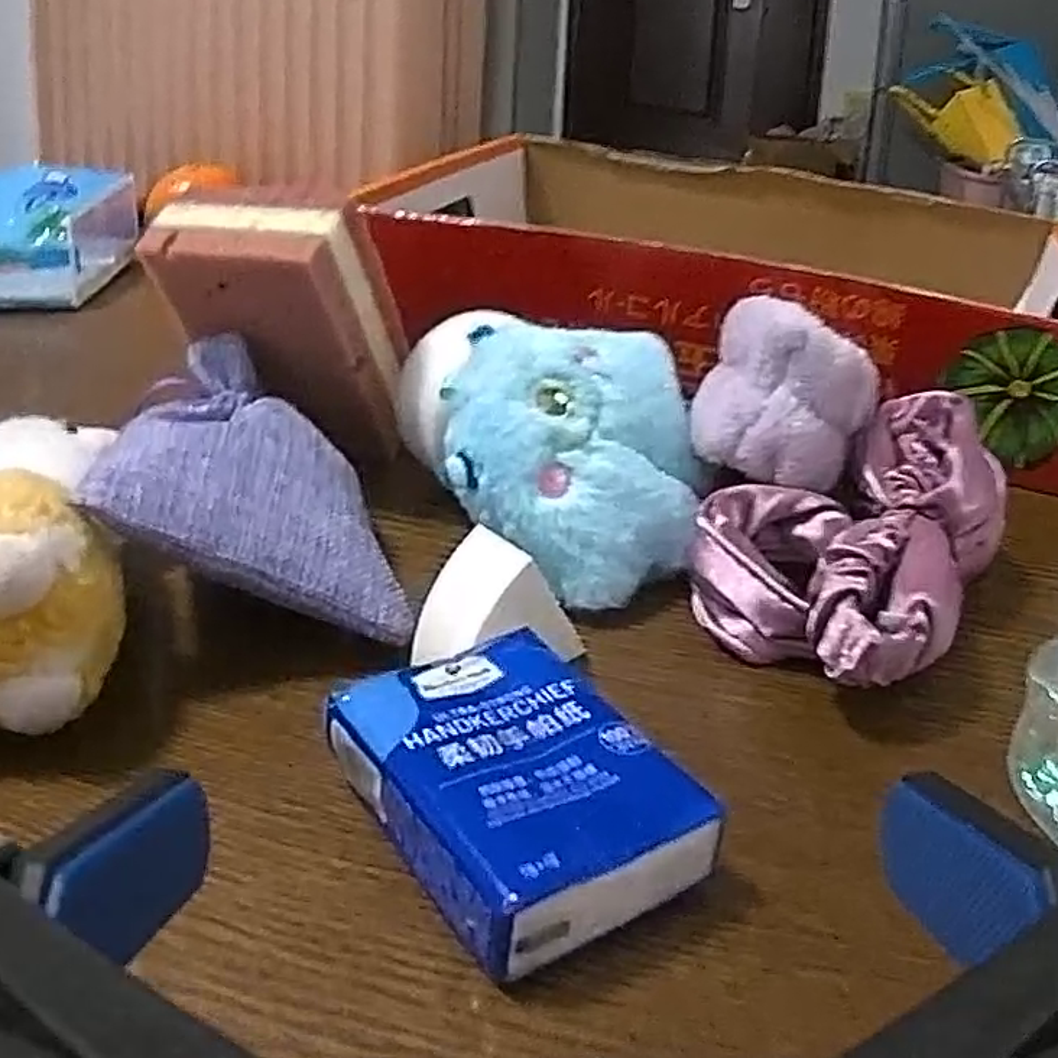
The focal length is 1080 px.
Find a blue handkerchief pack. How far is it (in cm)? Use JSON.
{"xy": [529, 792], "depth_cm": 20.2}
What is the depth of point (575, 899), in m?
0.186
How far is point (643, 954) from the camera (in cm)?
20.0
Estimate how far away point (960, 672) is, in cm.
28.7
